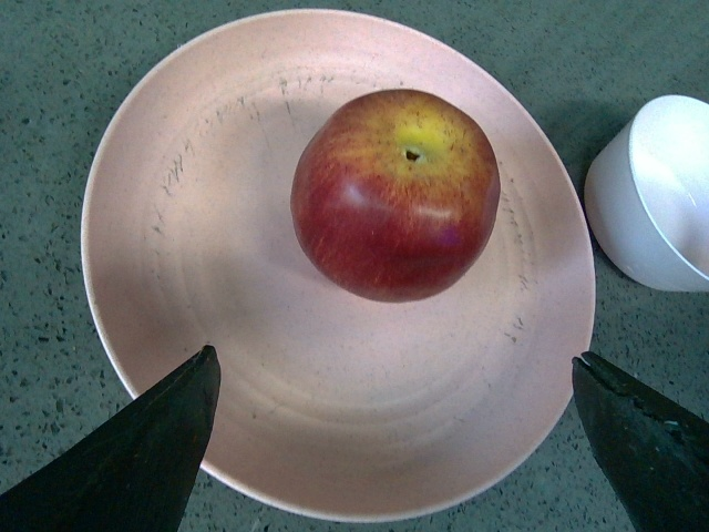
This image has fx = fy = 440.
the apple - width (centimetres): 7.3
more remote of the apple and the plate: plate
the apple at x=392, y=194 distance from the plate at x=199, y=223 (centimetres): 9.3
